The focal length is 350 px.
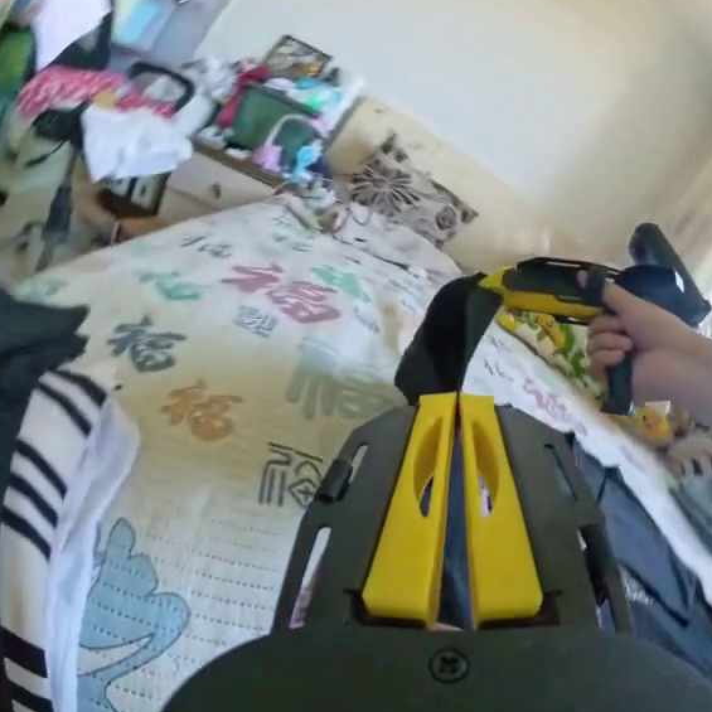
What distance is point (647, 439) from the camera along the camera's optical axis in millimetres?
968

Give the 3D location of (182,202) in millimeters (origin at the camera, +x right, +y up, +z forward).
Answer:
(-805, 674, 1453)

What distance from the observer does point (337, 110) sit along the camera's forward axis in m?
1.552

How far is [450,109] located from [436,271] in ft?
3.454

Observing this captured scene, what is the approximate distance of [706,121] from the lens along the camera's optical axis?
4.225 feet

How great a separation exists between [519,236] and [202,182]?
165.0cm

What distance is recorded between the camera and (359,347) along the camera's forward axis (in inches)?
21.82

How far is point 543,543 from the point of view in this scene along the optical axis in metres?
0.059

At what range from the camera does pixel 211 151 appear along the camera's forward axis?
4.684 feet

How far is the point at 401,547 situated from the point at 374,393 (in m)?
0.393

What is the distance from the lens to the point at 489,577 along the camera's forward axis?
5.7 centimetres

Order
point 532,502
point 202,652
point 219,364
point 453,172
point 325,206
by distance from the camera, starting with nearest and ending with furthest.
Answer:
point 532,502
point 202,652
point 219,364
point 325,206
point 453,172

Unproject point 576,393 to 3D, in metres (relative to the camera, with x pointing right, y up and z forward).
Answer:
(0.714, -0.117, 0.996)

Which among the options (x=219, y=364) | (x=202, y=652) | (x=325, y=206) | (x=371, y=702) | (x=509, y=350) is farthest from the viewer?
(x=325, y=206)

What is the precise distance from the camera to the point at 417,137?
5.463 ft

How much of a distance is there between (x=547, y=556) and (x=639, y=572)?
468 mm

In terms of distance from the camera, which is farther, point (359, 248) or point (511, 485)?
point (359, 248)

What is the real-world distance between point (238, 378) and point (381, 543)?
1.051 ft

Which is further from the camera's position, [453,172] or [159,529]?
[453,172]

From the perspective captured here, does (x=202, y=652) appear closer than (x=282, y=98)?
Yes

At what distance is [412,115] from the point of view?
1.678 metres

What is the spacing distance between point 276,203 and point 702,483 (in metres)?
1.582

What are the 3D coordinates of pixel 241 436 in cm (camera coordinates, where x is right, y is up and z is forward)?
(-10.2, -6.7, 30.1)
